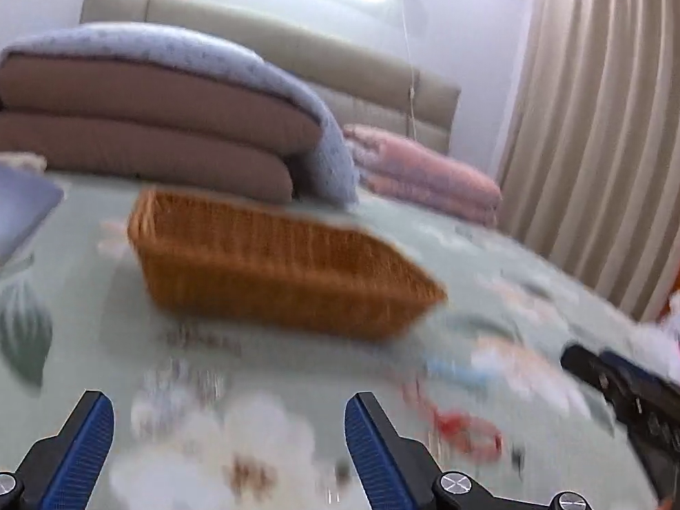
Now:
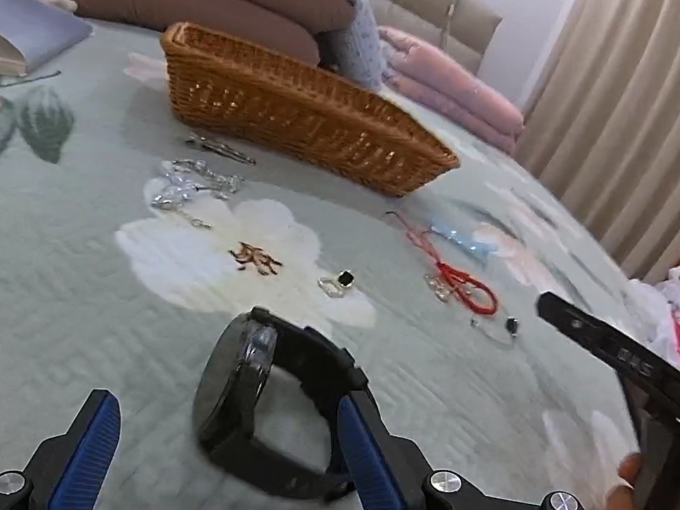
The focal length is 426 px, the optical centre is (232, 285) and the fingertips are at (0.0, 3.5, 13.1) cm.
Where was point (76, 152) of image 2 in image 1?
[59, 373]
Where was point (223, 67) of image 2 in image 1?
[195, 261]
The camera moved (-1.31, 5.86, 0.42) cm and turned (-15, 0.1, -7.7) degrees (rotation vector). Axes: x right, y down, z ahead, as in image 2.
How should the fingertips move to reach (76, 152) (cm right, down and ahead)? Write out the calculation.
In image 1: (59, 373)
Lens distortion: too large to triangulate
Estimated depth ≈ 24.5 cm
Right of the camera ≈ -9.8 cm
Down from the camera ≈ -8.3 cm
From the fingertips = (right, down, depth) - fingertips = (-9.8, -8.3, 24.5) - (0.0, 3.5, 13.1) = (-9.8, -11.8, 11.4) cm
Between the fingers? no
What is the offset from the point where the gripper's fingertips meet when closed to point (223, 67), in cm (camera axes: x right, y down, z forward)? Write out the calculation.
In image 1: (195, 261)
Lens distortion: too large to triangulate
Estimated depth ≈ 27.6 cm
Right of the camera ≈ -0.7 cm
Down from the camera ≈ -15.6 cm
From the fingertips = (right, down, depth) - fingertips = (-0.7, -15.6, 27.6) - (0.0, 3.5, 13.1) = (-0.7, -19.1, 14.5) cm
Between the fingers? no
